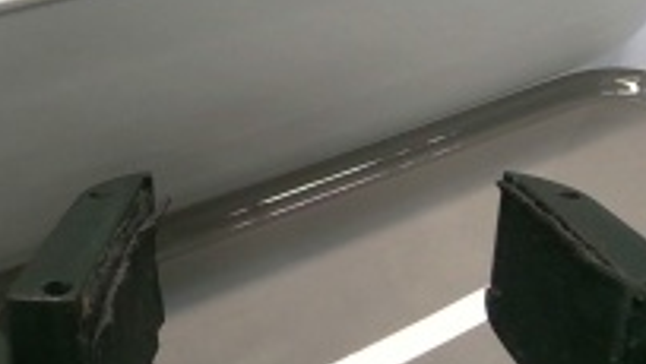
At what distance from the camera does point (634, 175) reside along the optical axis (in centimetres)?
19.5

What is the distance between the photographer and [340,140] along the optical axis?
0.570ft

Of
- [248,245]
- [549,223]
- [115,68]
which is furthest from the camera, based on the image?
[248,245]

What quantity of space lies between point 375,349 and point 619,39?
12.6cm

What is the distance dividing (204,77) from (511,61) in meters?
0.094

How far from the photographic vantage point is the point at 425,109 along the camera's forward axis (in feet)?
0.604

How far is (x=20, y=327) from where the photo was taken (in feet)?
0.218

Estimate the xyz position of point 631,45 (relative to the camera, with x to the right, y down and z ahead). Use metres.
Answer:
(0.099, -0.044, 0.232)

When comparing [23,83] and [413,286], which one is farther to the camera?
[413,286]

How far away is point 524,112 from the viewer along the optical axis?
20.2 centimetres

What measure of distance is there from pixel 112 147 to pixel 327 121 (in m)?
0.054

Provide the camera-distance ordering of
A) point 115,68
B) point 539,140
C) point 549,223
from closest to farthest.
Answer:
point 549,223 → point 115,68 → point 539,140

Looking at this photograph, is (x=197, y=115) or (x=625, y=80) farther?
(x=625, y=80)

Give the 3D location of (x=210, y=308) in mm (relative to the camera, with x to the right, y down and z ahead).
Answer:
(-26, 28, 153)

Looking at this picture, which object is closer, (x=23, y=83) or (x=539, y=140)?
(x=23, y=83)

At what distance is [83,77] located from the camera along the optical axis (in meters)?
0.111

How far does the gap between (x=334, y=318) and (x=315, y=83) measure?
0.053 meters

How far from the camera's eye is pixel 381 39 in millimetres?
147

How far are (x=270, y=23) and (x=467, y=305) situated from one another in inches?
3.19

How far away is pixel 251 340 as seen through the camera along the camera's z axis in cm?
15.0

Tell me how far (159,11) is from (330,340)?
81mm

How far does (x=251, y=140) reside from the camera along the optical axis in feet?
0.502

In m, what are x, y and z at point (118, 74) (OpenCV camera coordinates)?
(-0.035, -0.018, 0.115)
